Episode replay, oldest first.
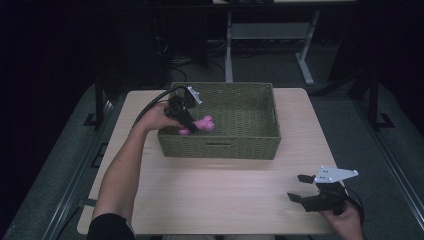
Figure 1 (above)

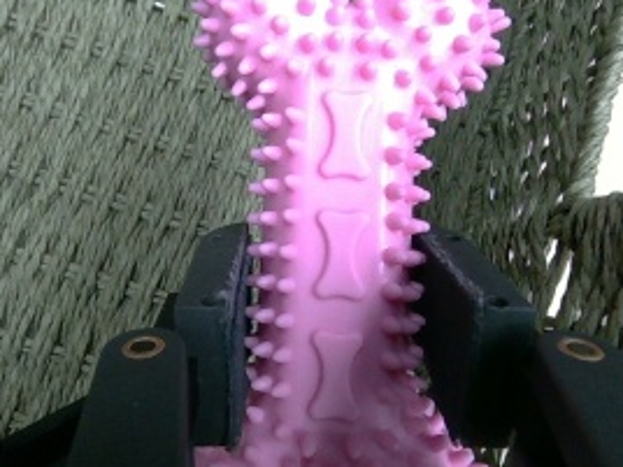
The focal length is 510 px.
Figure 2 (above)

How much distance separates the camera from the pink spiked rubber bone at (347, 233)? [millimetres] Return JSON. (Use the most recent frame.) {"answer_mm": 88}
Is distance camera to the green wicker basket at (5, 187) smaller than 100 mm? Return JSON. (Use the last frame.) {"answer": false}
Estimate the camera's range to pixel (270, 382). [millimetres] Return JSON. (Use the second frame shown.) {"answer_mm": 84}
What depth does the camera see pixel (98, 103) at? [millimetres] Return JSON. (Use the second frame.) {"answer_mm": 181}
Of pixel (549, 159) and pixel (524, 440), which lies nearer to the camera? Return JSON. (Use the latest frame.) {"answer": "pixel (524, 440)"}
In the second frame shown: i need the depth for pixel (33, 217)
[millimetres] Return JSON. {"answer_mm": 175}
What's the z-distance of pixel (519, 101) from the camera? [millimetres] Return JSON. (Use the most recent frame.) {"answer_mm": 180}
